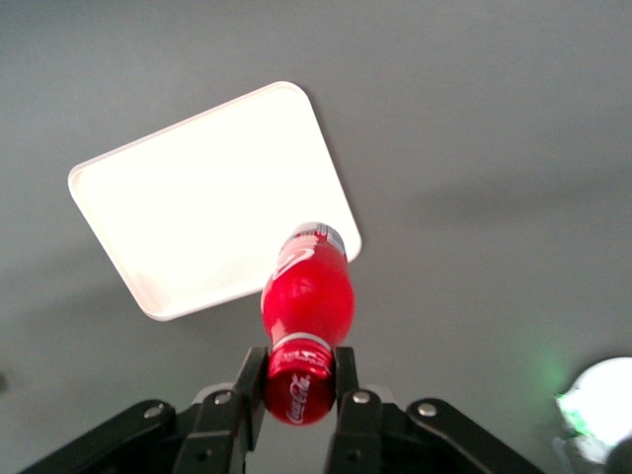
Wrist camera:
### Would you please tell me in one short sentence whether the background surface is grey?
Yes, the background surface is grey.

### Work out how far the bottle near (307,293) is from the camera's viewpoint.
19.1 cm

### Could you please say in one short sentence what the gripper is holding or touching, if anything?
The gripper is holding a red Coca-Cola bottle.

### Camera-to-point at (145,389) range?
67.0 cm

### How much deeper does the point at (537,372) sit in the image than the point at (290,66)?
15.4 cm

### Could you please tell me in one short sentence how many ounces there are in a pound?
There are 16 ounces in a pound.

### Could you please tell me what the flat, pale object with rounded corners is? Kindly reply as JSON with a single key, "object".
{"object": "tray"}

